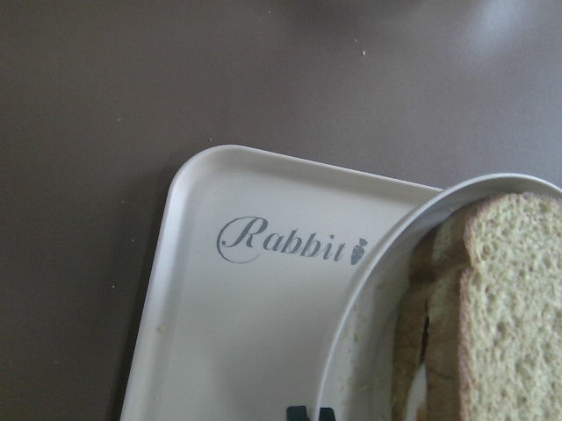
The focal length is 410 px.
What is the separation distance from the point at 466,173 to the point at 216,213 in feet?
0.57

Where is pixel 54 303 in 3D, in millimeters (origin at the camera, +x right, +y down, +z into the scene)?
(-110, 44, 198)

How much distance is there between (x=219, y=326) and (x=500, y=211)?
0.14 meters

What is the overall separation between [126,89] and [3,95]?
62 millimetres

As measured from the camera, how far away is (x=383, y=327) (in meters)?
0.18

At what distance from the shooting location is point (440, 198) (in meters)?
0.18

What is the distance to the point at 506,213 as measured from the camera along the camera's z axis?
17.0 cm

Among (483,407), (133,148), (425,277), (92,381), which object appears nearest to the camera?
(483,407)

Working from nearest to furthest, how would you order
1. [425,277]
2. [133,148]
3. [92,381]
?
[425,277], [92,381], [133,148]

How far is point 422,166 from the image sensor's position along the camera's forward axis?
0.27 m

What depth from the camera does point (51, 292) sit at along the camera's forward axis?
0.20 meters

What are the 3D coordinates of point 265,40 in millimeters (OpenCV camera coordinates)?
(-10, -111, 263)

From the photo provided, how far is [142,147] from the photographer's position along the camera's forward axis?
0.23 metres

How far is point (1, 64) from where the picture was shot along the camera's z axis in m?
0.22

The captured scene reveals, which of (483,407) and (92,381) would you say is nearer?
(483,407)

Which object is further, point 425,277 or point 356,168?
point 356,168

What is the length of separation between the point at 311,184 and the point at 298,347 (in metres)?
0.09

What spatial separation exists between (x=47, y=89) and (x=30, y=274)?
0.10 m

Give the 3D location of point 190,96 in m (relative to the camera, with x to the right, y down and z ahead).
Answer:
(-0.054, -0.069, 0.241)

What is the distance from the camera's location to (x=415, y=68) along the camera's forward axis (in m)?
0.29

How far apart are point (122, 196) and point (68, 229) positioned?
31mm

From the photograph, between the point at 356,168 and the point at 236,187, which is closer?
the point at 236,187

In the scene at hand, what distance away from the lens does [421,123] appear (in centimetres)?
27.9
